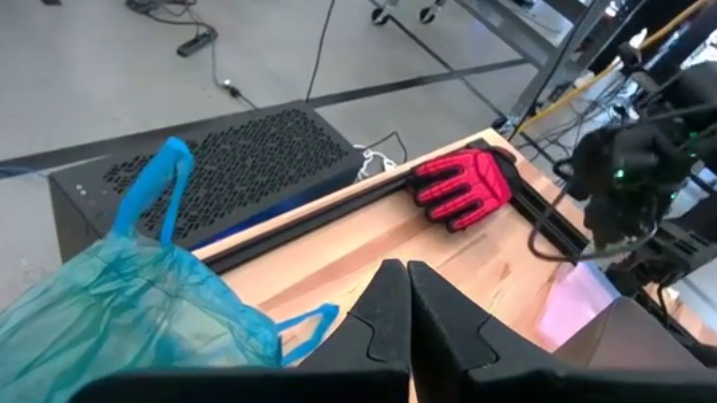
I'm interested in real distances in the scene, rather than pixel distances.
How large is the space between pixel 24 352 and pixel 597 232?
54.6 centimetres

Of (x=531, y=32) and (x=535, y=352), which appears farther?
(x=531, y=32)

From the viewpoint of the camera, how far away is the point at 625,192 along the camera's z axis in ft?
1.601

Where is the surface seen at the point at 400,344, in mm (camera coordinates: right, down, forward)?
(6, 21, 63)

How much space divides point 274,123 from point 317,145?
0.371 ft

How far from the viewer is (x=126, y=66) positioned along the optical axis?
1885mm

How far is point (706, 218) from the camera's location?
630 millimetres

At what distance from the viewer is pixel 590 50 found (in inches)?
112.08

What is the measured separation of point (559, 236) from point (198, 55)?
76.00 inches

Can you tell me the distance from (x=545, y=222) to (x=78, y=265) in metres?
0.753

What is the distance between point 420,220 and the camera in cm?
69.8

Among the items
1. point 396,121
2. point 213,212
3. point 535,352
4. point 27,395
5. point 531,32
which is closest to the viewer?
point 535,352

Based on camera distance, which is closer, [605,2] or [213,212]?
[213,212]

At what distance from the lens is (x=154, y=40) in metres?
2.080

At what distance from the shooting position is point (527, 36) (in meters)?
3.258

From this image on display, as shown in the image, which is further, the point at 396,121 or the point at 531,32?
the point at 531,32

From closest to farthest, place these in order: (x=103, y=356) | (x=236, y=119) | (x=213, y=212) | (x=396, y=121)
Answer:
1. (x=103, y=356)
2. (x=213, y=212)
3. (x=236, y=119)
4. (x=396, y=121)

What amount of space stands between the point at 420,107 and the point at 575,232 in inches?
75.37

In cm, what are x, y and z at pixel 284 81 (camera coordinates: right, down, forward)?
(-38.4, -62.5, 227.4)

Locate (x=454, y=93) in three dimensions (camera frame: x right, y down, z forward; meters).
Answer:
(0.653, -0.736, 2.938)

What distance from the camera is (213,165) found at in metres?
0.880

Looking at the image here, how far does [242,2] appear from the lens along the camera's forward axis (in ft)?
8.723

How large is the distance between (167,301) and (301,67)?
7.484 ft
